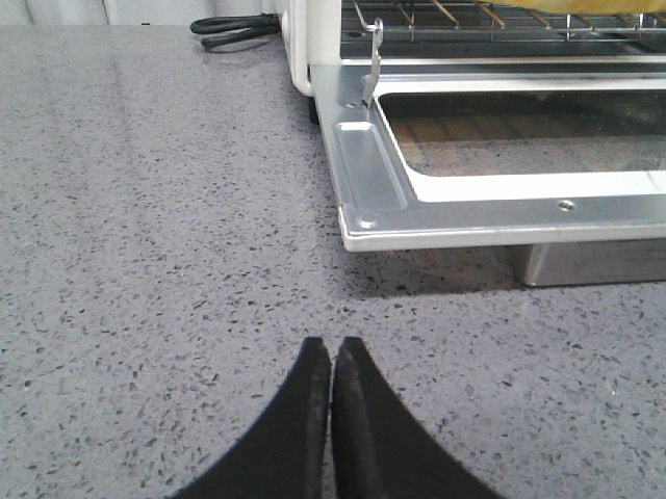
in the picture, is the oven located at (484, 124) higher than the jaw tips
Yes.

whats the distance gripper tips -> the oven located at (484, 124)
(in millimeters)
About 259 millimeters straight-line.

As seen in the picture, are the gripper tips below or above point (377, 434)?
In the picture, the gripper tips are above point (377, 434).

